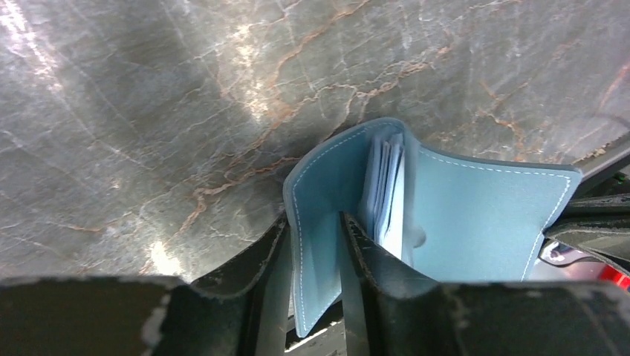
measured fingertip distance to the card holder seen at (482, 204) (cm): 7
